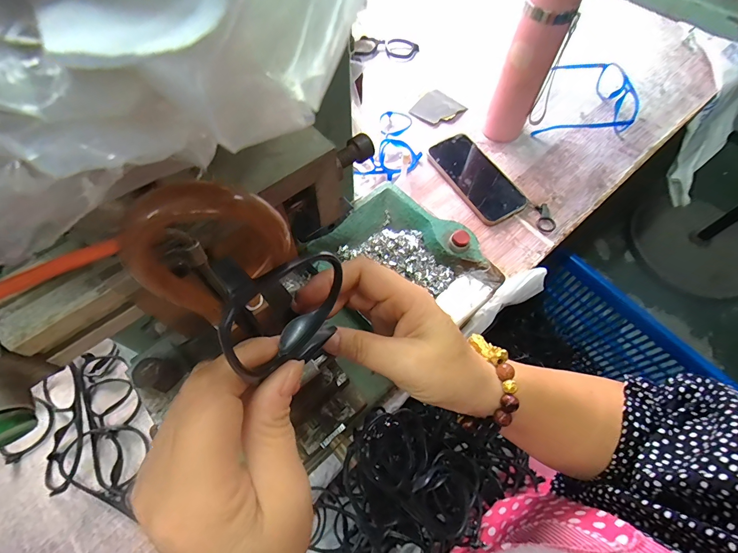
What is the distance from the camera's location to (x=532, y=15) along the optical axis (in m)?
0.436

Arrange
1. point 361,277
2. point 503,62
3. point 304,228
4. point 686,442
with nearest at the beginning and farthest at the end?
point 361,277, point 686,442, point 304,228, point 503,62

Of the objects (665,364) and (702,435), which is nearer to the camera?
(702,435)

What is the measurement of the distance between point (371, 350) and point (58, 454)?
0.359 meters

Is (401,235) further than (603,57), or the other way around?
(603,57)

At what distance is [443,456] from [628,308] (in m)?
0.712

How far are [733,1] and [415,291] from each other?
3.365 ft

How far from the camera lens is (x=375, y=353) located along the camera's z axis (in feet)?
0.722

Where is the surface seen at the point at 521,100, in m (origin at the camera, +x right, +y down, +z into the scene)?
(0.223, -0.258, 0.528)

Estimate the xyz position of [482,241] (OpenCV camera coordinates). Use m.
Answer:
(0.159, -0.049, 0.505)

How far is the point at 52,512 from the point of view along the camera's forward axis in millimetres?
350

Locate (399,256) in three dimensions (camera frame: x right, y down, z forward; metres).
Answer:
(0.035, -0.023, 0.414)

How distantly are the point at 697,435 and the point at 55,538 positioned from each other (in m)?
0.552

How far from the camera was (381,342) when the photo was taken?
0.729 ft

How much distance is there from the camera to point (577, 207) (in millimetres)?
525

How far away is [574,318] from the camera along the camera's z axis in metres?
0.990

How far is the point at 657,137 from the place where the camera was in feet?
1.940

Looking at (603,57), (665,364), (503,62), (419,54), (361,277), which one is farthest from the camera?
(603,57)

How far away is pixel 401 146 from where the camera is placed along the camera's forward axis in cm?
55.9

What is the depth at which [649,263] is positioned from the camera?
1.345 m

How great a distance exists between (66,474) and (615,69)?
3.015 ft

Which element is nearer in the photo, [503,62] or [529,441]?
[529,441]

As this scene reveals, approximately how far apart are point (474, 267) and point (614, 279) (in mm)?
1283
